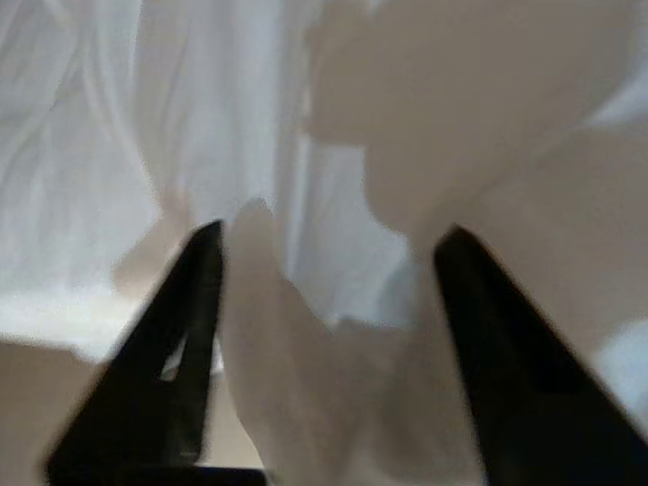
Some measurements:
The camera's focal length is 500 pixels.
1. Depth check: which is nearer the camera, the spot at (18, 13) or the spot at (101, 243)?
The spot at (101, 243) is in front.
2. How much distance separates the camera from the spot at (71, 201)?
34.3 cm from the camera.
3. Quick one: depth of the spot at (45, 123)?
The depth is 35.9 cm.
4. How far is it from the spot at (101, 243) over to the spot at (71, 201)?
approx 4.1 cm
